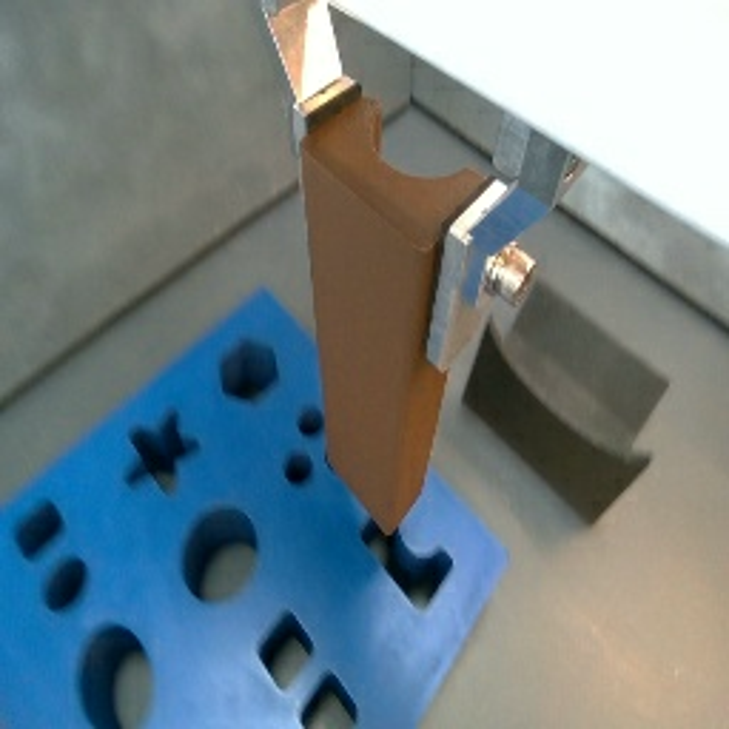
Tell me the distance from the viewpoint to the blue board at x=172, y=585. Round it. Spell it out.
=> Twenty-four centimetres
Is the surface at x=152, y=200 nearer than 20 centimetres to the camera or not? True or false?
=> False
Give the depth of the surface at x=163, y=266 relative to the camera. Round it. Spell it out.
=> Forty-one centimetres
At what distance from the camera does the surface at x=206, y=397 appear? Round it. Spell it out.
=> Thirty centimetres
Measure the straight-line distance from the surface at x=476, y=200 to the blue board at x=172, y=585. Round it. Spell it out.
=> Twenty-two centimetres
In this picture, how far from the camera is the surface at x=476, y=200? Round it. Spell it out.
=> Twelve centimetres
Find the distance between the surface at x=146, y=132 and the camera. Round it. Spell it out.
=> Thirty-six centimetres
